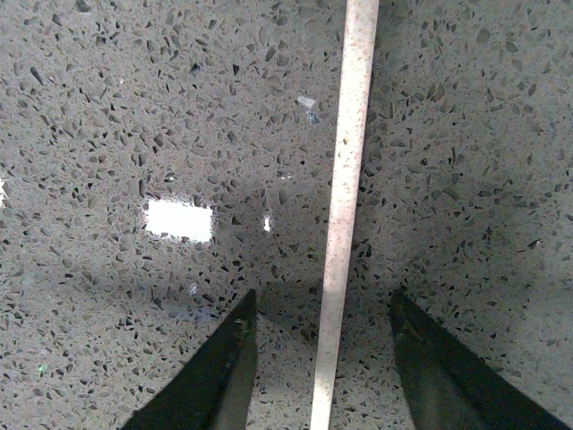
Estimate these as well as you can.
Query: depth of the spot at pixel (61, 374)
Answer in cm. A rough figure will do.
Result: 11
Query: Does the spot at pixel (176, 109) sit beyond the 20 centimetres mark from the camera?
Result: No.
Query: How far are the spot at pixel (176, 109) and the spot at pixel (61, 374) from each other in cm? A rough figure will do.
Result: 9
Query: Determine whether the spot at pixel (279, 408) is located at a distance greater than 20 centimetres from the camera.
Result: No.
